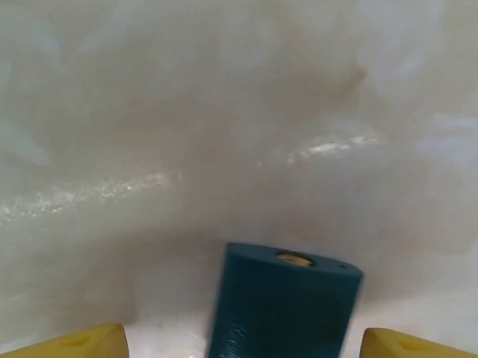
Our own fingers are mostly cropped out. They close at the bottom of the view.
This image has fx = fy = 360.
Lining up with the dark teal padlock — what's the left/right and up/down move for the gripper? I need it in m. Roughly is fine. Right 0.01 metres, then up 0.01 metres.
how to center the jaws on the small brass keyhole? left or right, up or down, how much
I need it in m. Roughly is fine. Right 0.01 metres, then up 0.02 metres.
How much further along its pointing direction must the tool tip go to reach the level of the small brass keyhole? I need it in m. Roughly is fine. Approx. 0.01 metres.
